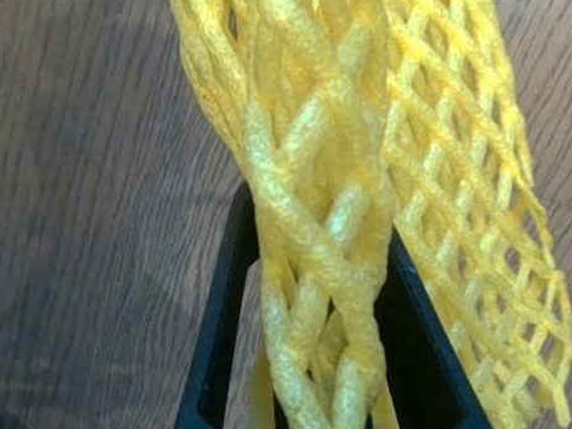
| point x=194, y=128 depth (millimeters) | 423 |
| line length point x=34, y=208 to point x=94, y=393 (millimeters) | 133 |
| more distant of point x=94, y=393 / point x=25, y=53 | point x=94, y=393 |
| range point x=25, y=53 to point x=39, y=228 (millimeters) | 102 |
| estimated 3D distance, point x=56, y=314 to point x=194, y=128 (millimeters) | 149 |
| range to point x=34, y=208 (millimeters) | 445 |
